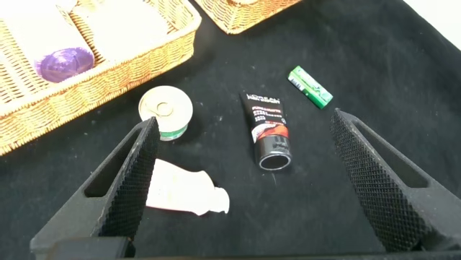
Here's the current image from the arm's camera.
Which horizontal direction in the image must a gripper holding the bottle at (183, 191) go to deliver it to the tube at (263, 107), left or right?
right
Which would a vertical shutter slit moving right-to-left across the frame expose last, the bottle at (183, 191) or the tube?
the bottle
Pushing a blind up over this picture from the bottom, which disappears first: the tube or the bottle at (183, 191)?
the bottle
